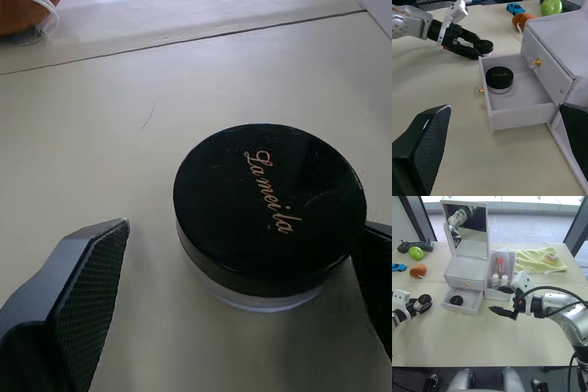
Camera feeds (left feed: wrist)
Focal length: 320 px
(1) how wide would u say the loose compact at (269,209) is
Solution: 48 millimeters.
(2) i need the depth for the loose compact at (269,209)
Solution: 79 millimeters.
